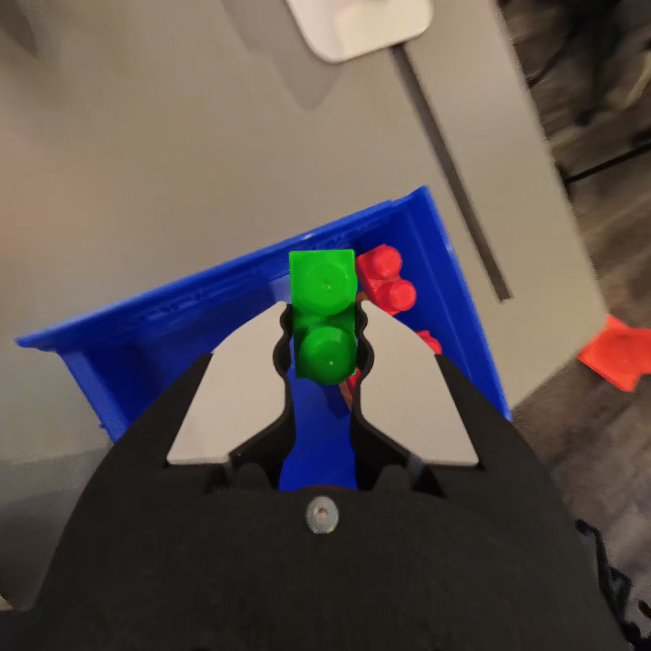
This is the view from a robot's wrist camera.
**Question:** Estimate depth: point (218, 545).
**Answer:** 1.8 in

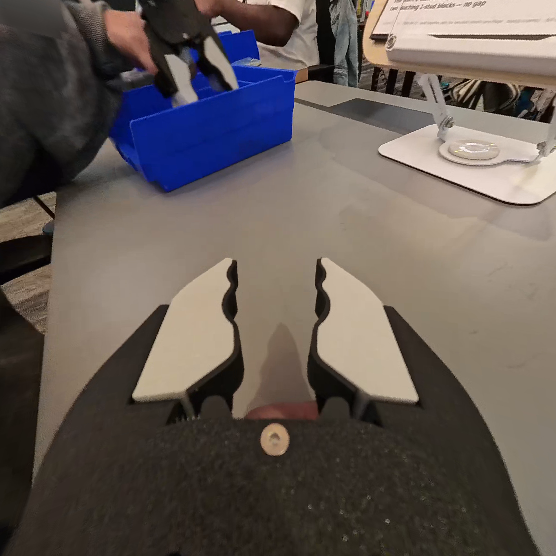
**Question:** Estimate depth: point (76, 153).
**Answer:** 14.7 in

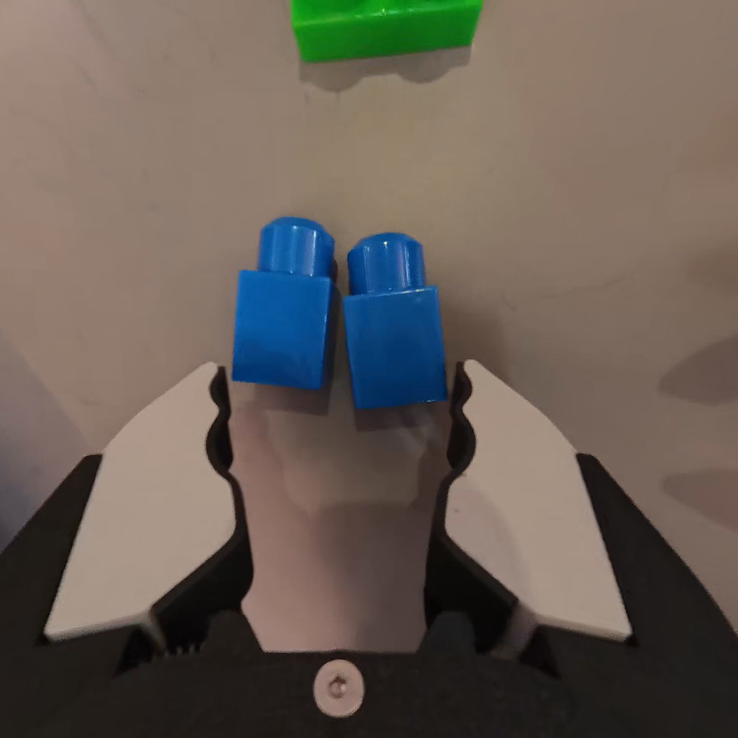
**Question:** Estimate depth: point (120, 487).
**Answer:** 3.0 in

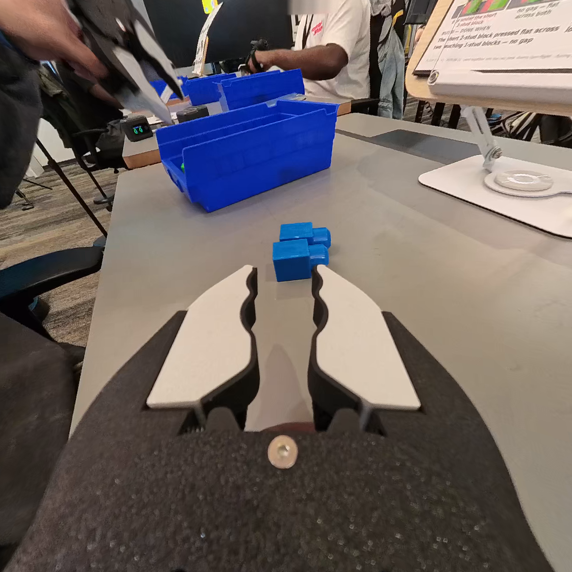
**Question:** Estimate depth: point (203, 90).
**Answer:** 50.7 in

